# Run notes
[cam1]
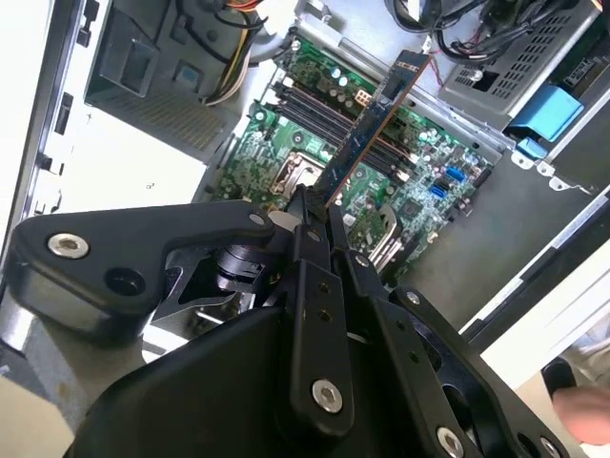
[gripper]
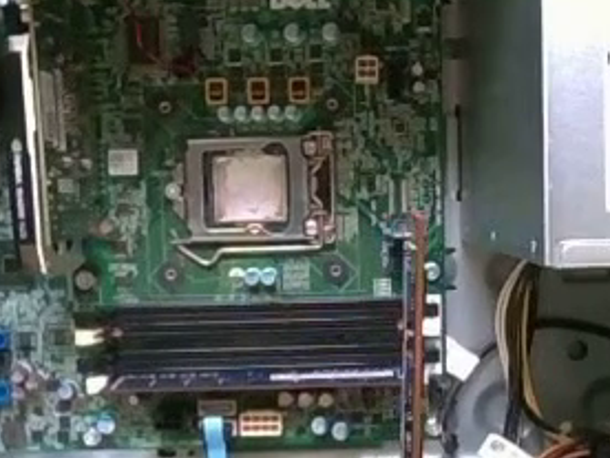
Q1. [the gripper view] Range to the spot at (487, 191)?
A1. Estimated at 34.4 cm.

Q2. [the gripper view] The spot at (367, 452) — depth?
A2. It's about 41.2 cm away.

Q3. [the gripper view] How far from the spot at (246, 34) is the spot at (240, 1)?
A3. I get 1.9 cm.

